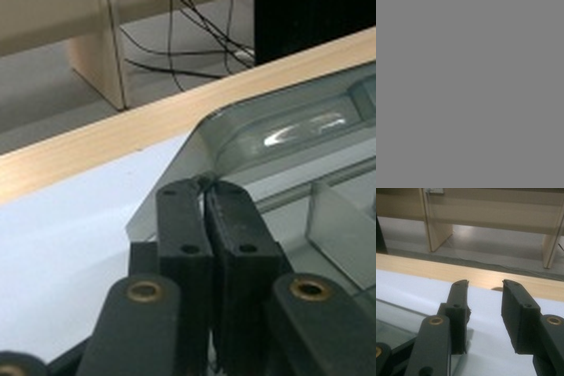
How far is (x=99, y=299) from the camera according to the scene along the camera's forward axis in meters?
0.232

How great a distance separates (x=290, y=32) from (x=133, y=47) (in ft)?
3.485

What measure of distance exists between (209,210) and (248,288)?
0.024 meters

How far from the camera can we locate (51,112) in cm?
181.2

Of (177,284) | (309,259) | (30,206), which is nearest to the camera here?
(177,284)

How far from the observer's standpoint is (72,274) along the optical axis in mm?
247

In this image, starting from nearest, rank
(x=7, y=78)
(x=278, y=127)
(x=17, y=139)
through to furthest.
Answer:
(x=278, y=127) → (x=17, y=139) → (x=7, y=78)

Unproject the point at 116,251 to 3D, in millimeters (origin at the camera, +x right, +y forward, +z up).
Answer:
(-41, 259, -36)

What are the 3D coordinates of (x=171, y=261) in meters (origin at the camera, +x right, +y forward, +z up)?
(-0.003, 0.079, -0.013)

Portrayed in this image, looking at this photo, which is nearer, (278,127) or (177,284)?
(177,284)

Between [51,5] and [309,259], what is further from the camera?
[51,5]

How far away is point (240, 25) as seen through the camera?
6.636ft

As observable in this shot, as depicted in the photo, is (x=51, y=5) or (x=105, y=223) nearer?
(x=105, y=223)

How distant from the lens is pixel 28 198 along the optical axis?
0.988ft

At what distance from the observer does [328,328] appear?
6.2cm

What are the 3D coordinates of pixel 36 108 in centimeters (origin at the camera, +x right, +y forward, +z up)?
(-62.9, 185.3, 33.1)

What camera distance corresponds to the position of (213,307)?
8.5 cm

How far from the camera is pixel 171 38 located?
2.271m

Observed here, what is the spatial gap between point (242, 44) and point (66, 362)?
6.841 ft

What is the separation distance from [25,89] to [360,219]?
2015 mm

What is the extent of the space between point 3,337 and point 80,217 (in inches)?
3.53

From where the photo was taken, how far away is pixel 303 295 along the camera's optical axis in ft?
0.232

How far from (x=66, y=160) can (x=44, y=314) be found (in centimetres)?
17.4
